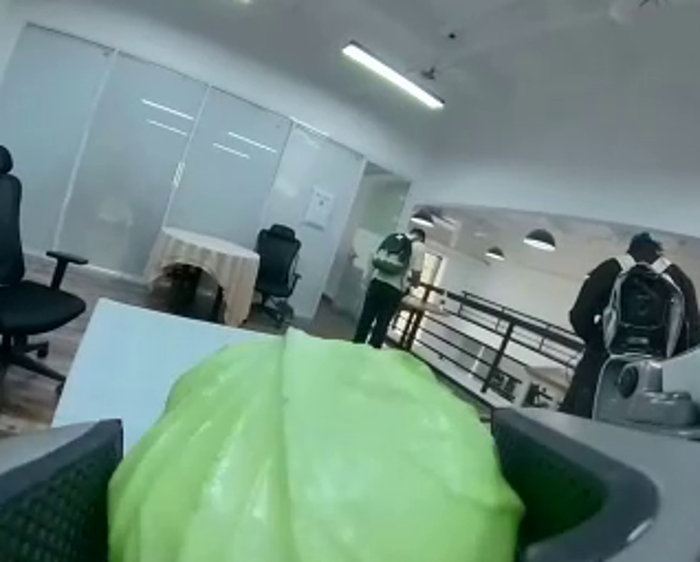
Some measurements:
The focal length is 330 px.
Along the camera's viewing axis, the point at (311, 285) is 4.31 m out.
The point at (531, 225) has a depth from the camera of 4.72 m.
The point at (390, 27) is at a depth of 2.99 m.
